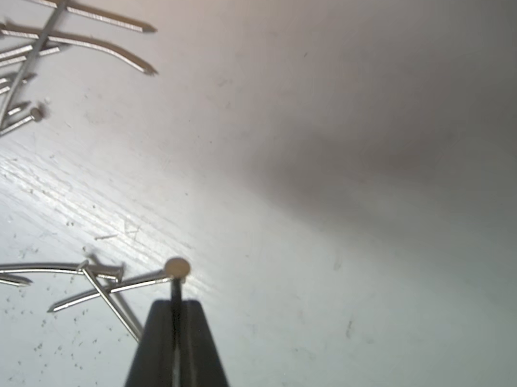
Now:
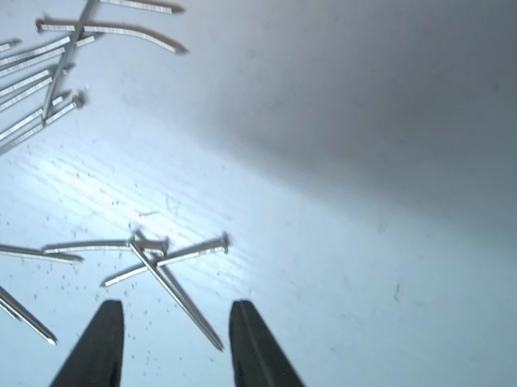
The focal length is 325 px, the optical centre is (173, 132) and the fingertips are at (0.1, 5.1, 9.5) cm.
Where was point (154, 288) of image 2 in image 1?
[105, 316]
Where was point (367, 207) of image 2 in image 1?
[325, 243]
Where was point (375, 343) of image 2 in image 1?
[325, 378]
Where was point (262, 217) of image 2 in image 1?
[222, 247]
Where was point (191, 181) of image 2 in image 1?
[152, 206]
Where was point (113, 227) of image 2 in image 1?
[66, 249]
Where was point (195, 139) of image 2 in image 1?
[158, 163]
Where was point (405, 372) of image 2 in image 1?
out of view
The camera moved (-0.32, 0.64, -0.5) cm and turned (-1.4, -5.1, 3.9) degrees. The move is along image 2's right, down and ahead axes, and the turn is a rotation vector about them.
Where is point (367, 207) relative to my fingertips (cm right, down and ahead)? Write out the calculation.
In image 1: (325, 243)
Lens distortion: small, but non-square pixels can throw off triangulation
Estimated depth ≈ 14.7 cm
Right of the camera ≈ 8.7 cm
Down from the camera ≈ 3.2 cm
From the fingertips = (right, down, depth) - fingertips = (8.7, 3.2, 14.7) - (0.1, 5.1, 9.5) = (8.6, -1.9, 5.2) cm
Between the fingers? no
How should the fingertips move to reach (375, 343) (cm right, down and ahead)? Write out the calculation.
In image 1: (325, 378)
Lens distortion: small, but non-square pixels can throw off triangulation
Estimated depth ≈ 15.7 cm
Right of the camera ≈ 9.7 cm
Down from the camera ≈ 9.6 cm
From the fingertips = (right, down, depth) - fingertips = (9.7, 9.6, 15.7) - (0.1, 5.1, 9.5) = (9.6, 4.5, 6.2) cm
Between the fingers? no
